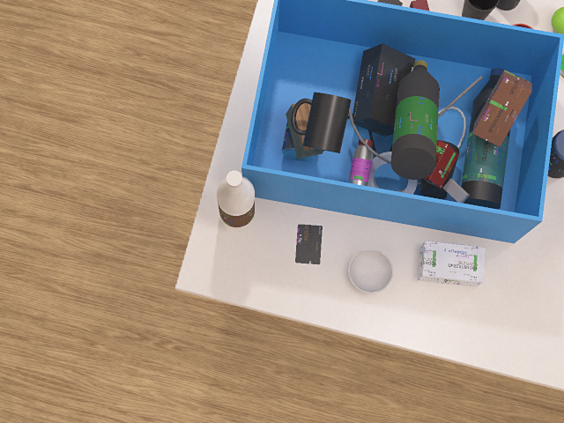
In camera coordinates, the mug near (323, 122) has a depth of 198 centimetres.
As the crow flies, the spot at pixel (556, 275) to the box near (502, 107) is 40 centimetres.
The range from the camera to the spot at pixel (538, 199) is 198 centimetres.
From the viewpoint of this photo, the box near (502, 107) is 203 centimetres away.
